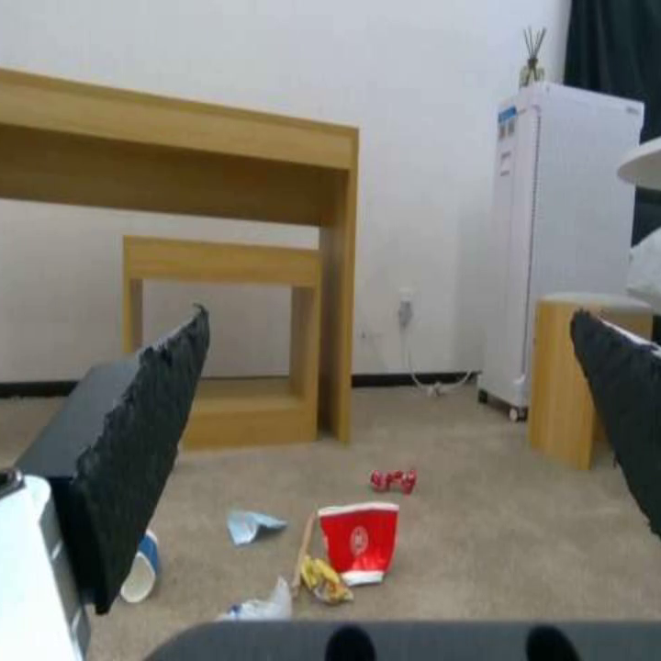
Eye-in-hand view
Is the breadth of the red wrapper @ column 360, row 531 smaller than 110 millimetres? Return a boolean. false
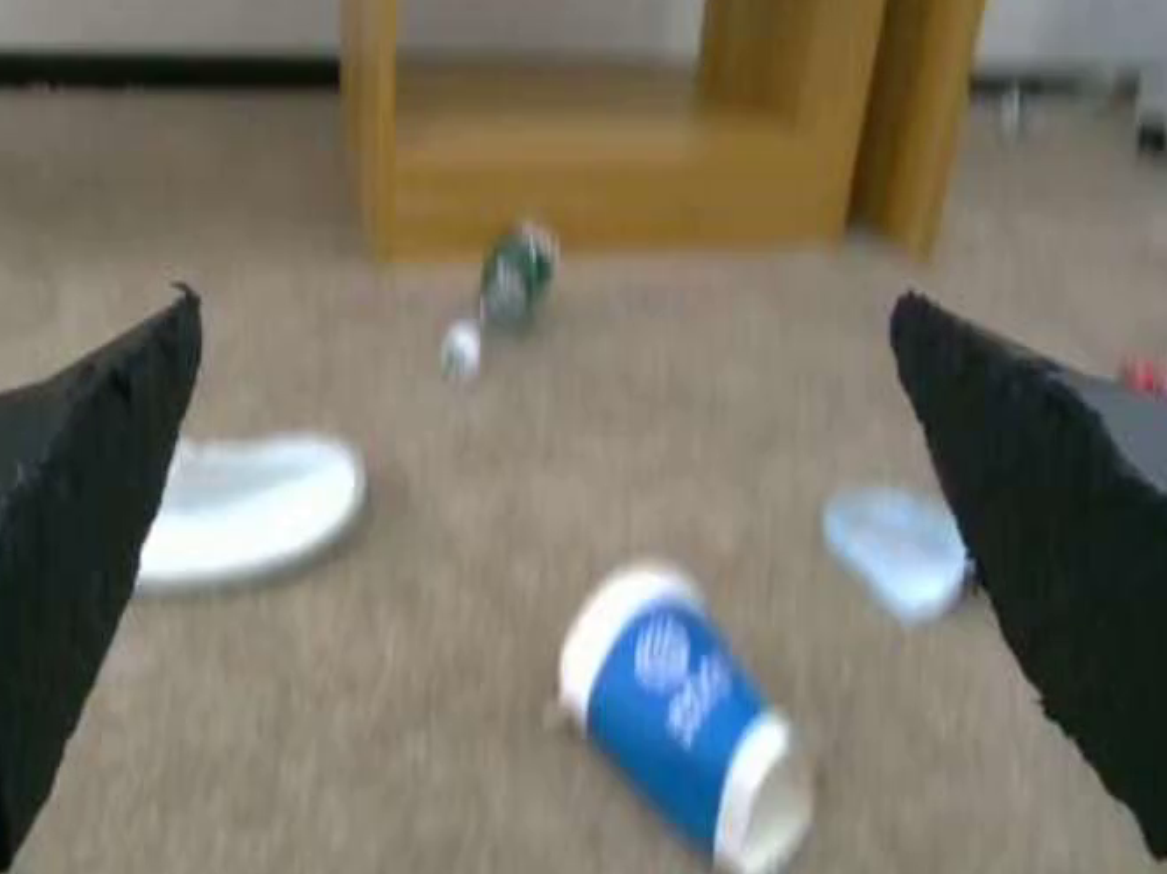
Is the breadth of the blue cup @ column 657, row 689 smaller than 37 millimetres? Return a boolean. false
